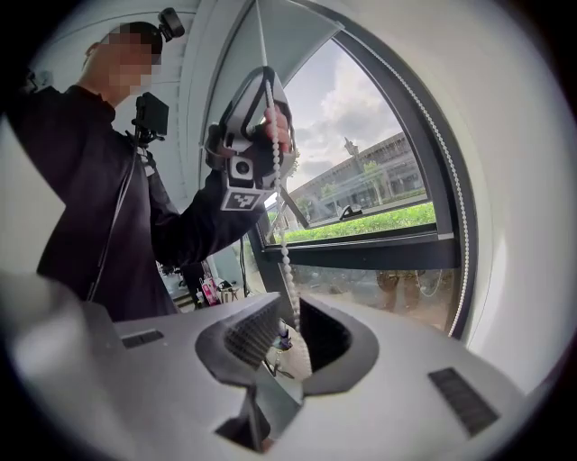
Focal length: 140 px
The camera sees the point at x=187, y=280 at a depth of 2036 mm.
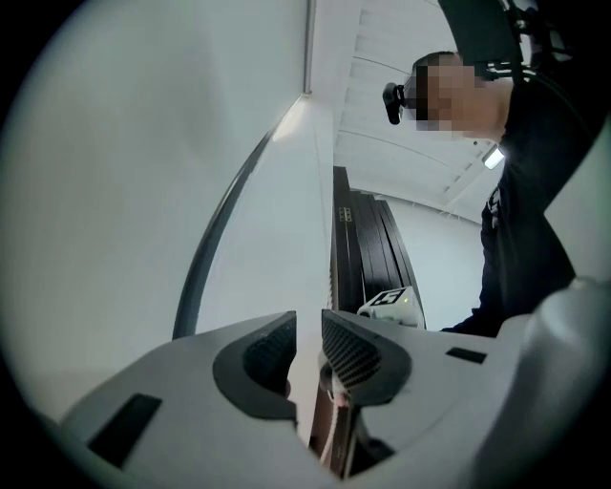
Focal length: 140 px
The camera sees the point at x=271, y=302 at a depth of 251 mm.
